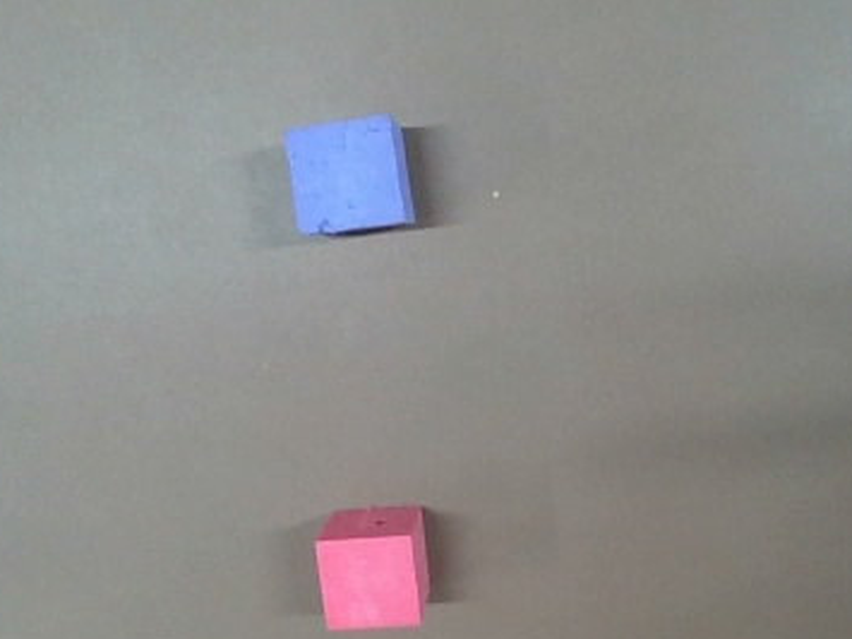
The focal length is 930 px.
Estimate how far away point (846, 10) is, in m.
0.544
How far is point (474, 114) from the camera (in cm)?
56.6
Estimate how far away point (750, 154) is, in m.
0.564
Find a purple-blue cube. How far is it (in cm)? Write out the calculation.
Position in the image: (349, 174)
Edge pixels: (292, 185), (406, 168)
Size in the image = sqrt((406 - 292)^2 + (185 - 168)^2) = 115 px
Real size: about 6.5 cm
Depth = focal length * real size / size in the image = 930 * 6.5 / 115 = 52.6 cm
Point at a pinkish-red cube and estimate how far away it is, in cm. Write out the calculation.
Position in the image: (373, 568)
Edge pixels: (369, 507), (375, 627)
Size in the image = sqrt((375 - 369)^2 + (627 - 507)^2) = 120 px
Real size: about 7.9 cm
Depth = focal length * real size / size in the image = 930 * 7.9 / 120 = 61.2 cm
